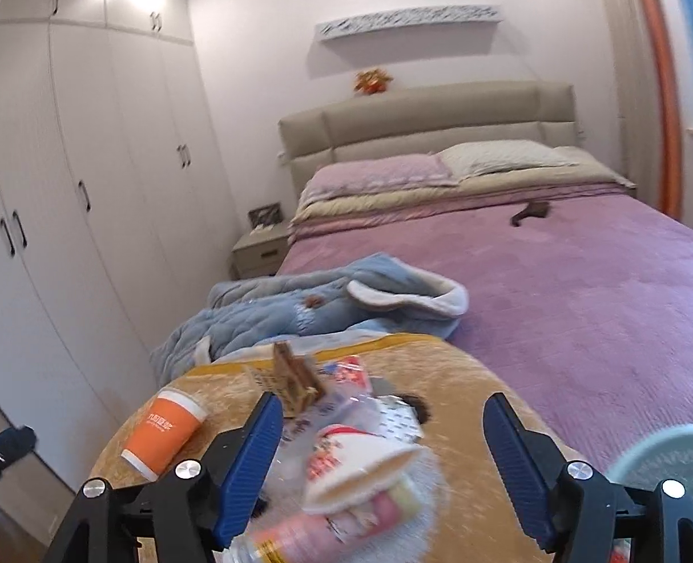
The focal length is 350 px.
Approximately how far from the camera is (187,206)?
72.04 inches

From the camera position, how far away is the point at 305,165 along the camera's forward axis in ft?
6.753

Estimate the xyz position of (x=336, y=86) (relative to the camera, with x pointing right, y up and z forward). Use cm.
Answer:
(-9.5, 125.8, 203.0)

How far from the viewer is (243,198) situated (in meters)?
2.409

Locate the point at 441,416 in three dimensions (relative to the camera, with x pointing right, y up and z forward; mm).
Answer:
(92, -133, 321)

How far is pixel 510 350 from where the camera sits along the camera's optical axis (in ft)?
2.104

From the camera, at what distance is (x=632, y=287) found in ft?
2.292

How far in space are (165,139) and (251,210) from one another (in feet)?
2.962

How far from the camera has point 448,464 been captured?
0.271 meters

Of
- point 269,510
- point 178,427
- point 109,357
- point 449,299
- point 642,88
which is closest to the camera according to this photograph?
point 269,510

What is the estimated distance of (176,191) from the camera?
5.669 feet

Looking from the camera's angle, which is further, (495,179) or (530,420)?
(495,179)

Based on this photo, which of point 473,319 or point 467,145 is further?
point 467,145

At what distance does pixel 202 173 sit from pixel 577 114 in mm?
2523

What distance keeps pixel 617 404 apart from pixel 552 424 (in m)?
0.134

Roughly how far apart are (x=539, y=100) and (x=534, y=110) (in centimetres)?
8.5

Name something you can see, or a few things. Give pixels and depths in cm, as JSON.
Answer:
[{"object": "yellow blanket", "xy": [472, 400], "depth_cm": 32.5}, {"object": "brown carton", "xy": [295, 383], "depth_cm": 33.9}, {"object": "bed", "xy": [644, 308], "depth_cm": 61.6}, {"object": "pink bottle", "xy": [295, 548], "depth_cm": 20.0}, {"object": "white paper bowl", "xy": [358, 471], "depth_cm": 21.3}]

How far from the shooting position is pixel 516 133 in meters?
1.839
